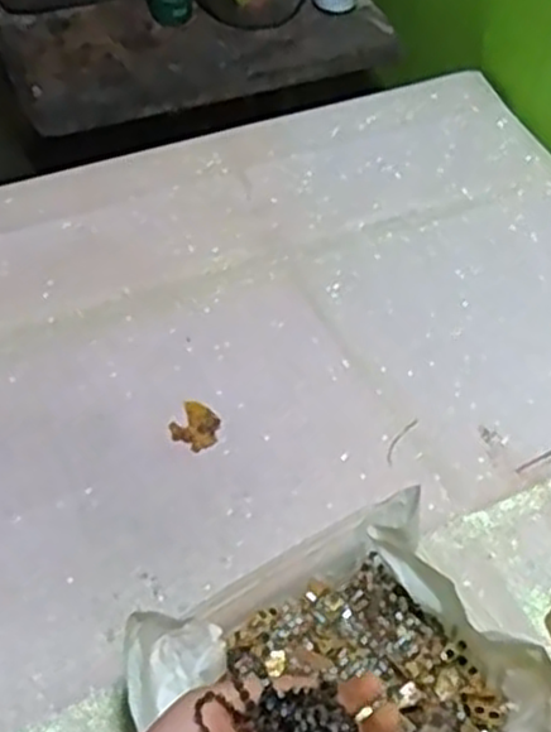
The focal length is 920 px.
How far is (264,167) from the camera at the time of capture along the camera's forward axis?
79.3cm

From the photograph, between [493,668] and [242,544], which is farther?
[242,544]

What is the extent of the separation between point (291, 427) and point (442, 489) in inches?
4.48

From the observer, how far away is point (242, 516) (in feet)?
2.002

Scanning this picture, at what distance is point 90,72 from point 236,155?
0.627ft

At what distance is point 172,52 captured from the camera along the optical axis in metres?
0.897

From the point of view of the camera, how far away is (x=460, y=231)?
76.1 centimetres

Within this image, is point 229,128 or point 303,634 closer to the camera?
point 303,634

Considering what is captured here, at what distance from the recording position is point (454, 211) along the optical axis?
77.7 centimetres

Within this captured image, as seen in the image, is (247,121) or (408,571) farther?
(247,121)

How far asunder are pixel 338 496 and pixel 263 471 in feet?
0.174

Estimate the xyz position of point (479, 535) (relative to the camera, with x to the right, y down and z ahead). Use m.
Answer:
(0.134, 0.112, 0.602)

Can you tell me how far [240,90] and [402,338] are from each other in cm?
33.6

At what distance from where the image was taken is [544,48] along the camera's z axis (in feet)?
2.596

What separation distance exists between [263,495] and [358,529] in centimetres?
10.1

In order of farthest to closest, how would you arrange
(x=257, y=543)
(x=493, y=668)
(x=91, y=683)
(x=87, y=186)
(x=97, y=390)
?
(x=87, y=186), (x=97, y=390), (x=257, y=543), (x=91, y=683), (x=493, y=668)

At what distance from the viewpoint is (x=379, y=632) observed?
534 millimetres

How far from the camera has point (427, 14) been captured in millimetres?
948

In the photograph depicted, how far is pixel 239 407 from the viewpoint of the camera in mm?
662

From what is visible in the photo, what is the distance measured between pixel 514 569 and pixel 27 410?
13.71 inches

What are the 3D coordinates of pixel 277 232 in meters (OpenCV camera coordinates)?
(0.002, -0.110, 0.758)

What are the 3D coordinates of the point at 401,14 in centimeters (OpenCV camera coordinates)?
(13.8, -38.7, 99.1)

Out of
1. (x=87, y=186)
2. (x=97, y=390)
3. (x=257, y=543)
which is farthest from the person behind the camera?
(x=87, y=186)
